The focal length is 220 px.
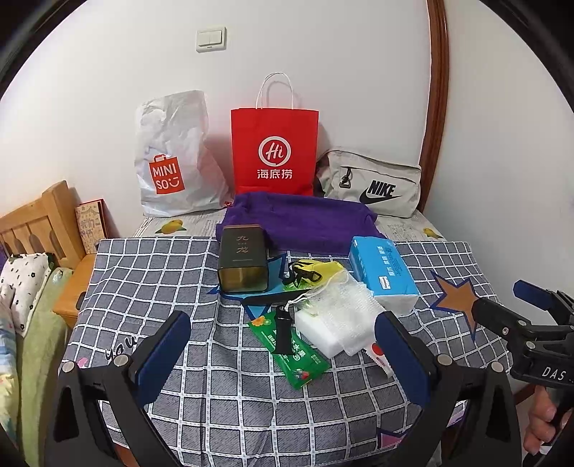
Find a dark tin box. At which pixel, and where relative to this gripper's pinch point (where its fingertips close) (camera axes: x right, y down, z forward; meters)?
(243, 260), offset (-0.062, -0.017, 0.207)

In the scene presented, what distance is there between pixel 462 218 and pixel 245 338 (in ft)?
2.54

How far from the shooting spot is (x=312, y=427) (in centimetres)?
19.1

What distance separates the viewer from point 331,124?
0.62m

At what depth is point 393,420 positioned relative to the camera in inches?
7.41

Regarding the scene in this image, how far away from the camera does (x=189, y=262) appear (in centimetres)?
40.7

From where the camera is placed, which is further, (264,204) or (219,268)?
(264,204)

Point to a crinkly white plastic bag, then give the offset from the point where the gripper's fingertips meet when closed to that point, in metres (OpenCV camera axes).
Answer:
(171, 158), offset (-0.260, -0.246, 0.305)

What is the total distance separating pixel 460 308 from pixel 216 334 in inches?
17.99

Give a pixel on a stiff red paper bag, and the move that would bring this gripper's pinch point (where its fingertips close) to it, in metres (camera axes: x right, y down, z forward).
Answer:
(274, 151), offset (-0.022, -0.294, 0.412)

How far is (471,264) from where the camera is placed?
44.1 centimetres

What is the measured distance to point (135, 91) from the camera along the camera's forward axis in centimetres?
44.5

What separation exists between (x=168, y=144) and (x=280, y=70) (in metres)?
0.40

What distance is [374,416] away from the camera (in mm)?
196

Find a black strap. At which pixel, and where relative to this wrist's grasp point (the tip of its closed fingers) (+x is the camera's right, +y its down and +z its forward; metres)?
[281,332], offset (-0.002, 0.083, 0.168)

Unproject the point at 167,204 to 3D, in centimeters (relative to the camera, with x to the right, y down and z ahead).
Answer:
(-30.9, -11.9, 52.4)

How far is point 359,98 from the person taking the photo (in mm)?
571

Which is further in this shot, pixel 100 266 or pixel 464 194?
pixel 464 194

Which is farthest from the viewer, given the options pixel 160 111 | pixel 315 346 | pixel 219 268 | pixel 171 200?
pixel 171 200

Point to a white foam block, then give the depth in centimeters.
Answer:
(319,332), 27.2 centimeters

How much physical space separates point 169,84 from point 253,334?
0.72 m

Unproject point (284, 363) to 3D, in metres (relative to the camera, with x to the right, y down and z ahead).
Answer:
(0.002, 0.149, 0.263)
